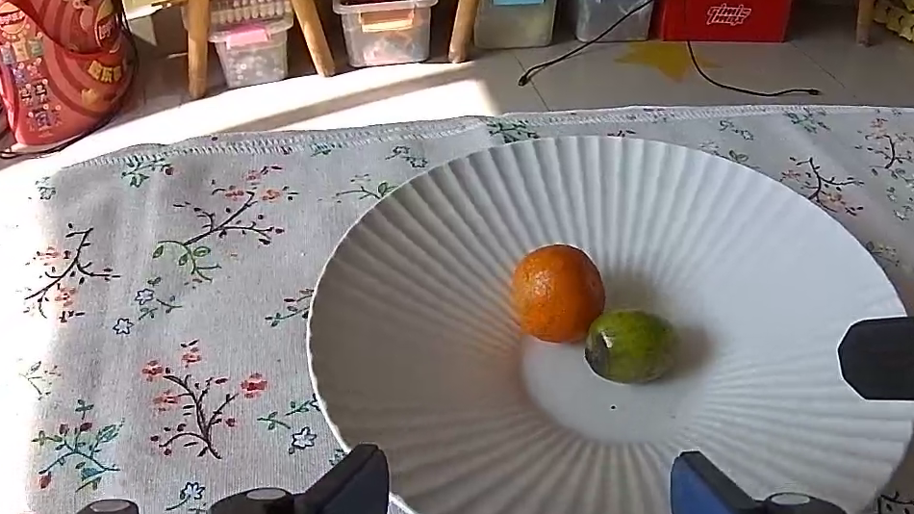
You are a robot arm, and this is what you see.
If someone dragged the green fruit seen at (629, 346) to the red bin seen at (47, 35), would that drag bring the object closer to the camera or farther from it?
farther

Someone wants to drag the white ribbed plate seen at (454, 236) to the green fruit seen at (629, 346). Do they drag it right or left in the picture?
right

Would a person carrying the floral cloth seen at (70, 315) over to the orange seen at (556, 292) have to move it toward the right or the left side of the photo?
right

